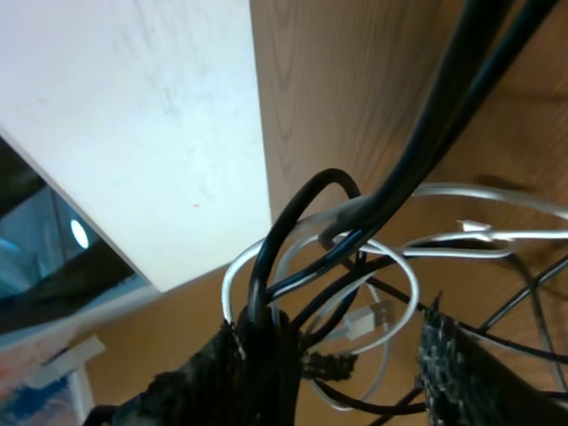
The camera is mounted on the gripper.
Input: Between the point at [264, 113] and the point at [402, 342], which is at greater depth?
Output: the point at [264, 113]
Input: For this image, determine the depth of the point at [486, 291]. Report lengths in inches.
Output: around 11 inches
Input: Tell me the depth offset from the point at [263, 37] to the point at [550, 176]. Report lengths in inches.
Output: around -13 inches
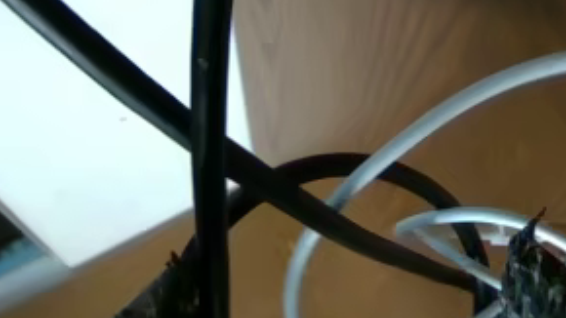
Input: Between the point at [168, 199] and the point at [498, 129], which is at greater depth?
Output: the point at [168, 199]
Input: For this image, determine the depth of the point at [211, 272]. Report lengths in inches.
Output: around 4 inches
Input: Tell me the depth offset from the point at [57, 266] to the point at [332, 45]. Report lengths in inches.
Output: around -25 inches
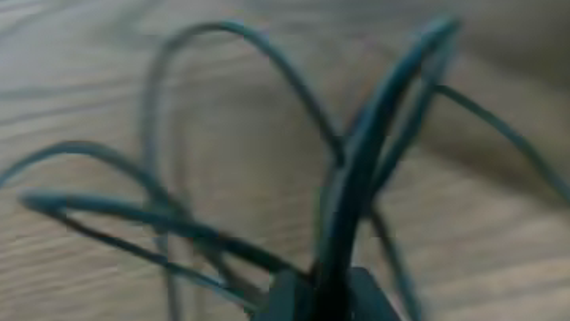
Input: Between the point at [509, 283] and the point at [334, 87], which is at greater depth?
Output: the point at [334, 87]
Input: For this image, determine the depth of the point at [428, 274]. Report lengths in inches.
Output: around 10 inches
